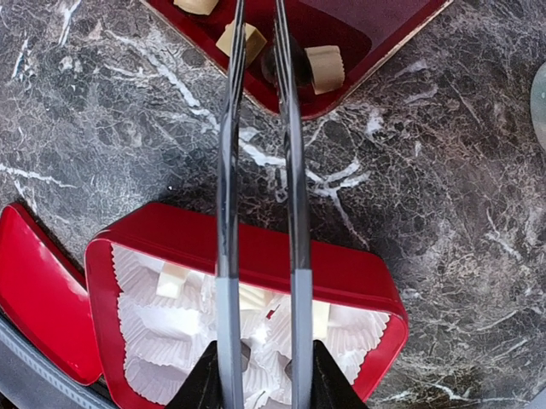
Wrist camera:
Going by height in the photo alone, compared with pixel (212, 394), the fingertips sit higher.
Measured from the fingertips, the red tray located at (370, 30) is 16.8 cm away.
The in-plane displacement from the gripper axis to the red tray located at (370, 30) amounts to 5.9 cm to the right and 11.7 cm up.
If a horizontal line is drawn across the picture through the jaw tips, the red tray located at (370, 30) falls above it.
